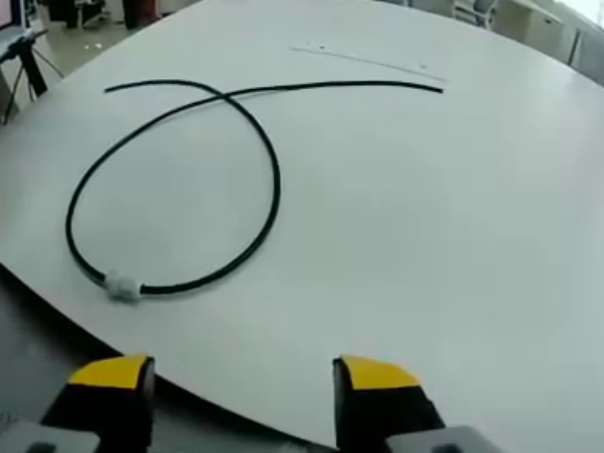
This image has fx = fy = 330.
Q: depth of pixel (321, 80)
A rough figure will do.
A: Approx. 477 millimeters.
Q: Distance of pixel (321, 355) from the lens? A rough figure will do.
A: Approx. 222 millimeters.
Q: 300 millimeters: is pixel (196, 430) farther than that from the camera? (yes/no)
A: No.
Q: Estimate depth: pixel (150, 11). A rough figure will do.
A: Approx. 2270 millimeters.
Q: How far into the scene is pixel (445, 184), counting from the camera? A rough figure will do.
A: Approx. 340 millimeters.
Q: Depth estimate for pixel (59, 223), please. A rough figure will do.
A: Approx. 279 millimeters.
Q: dist pixel (321, 80) to pixel (196, 430)? A rough figure will do.
A: Approx. 480 millimeters.
Q: Q: distance between pixel (445, 184) and pixel (59, 223)? A rough figure will do.
A: Approx. 422 millimeters.
